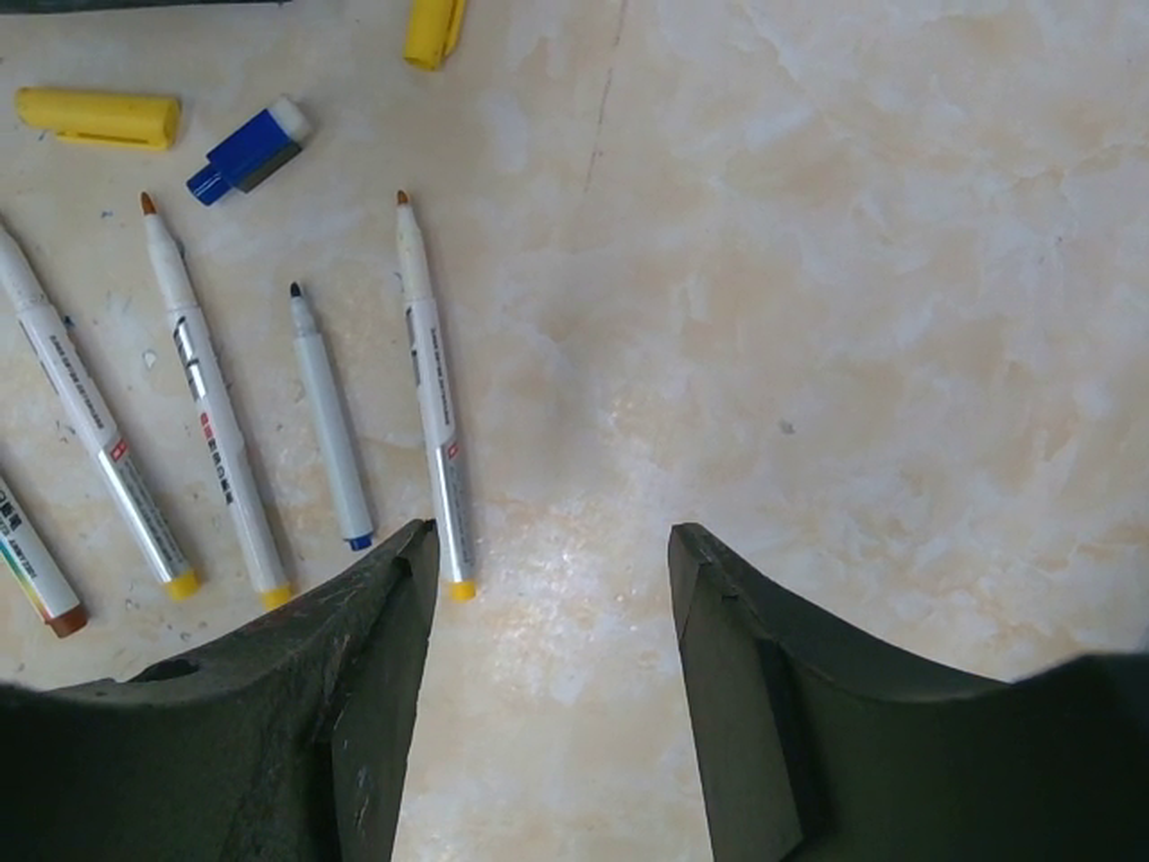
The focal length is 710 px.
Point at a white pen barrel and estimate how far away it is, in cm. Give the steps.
Location: (349, 498)
Endpoints: (307, 334), (361, 545)
Size in the image = sqrt((361 - 307)^2 + (545 - 334)^2) = 218 px
Real size ≈ 7.0 cm
Depth = focal length * real size / size in the image = 710 * 7.0 / 218 = 22.8 cm
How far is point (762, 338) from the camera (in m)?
0.240
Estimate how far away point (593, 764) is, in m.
0.261
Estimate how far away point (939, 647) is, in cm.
26.7
